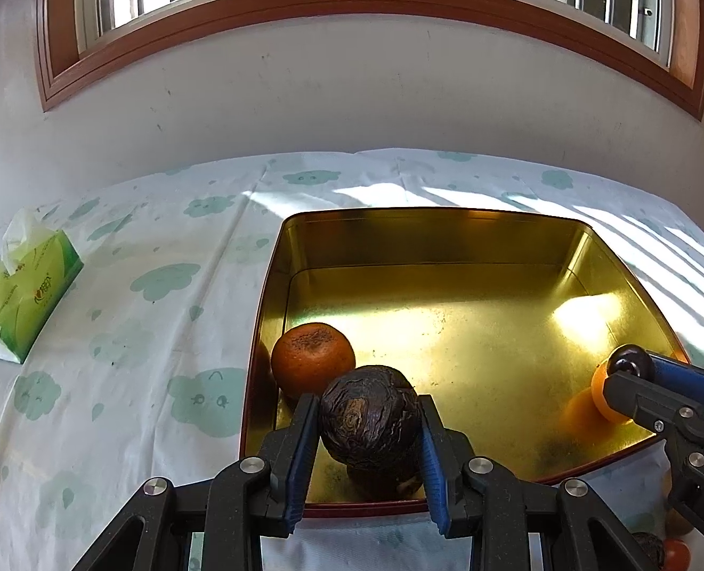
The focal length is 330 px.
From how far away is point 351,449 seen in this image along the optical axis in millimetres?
94

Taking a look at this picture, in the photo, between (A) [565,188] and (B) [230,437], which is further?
(A) [565,188]

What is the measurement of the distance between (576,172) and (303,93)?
47.0 centimetres

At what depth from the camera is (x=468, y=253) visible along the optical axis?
24.0 cm

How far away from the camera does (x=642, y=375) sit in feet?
0.331

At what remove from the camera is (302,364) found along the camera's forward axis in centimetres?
14.8

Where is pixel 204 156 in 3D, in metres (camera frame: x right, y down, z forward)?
(-0.285, -0.255, 0.557)

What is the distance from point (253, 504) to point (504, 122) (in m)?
0.639

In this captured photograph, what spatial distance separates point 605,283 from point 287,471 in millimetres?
250

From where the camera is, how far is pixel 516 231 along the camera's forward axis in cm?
22.7

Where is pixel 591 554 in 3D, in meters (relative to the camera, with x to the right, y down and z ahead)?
(0.047, 0.051, 0.034)

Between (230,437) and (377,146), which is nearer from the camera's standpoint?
(230,437)

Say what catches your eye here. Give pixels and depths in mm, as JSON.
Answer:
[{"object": "gold tin", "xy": [470, 234], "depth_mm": 230}, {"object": "mandarin", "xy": [313, 358], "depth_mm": 149}, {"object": "wrinkled dark fruit", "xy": [370, 419], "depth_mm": 96}]

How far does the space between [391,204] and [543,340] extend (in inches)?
7.69

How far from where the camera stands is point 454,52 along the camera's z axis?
0.430m

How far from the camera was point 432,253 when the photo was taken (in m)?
0.239

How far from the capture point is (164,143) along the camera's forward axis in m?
0.534

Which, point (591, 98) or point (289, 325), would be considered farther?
point (591, 98)
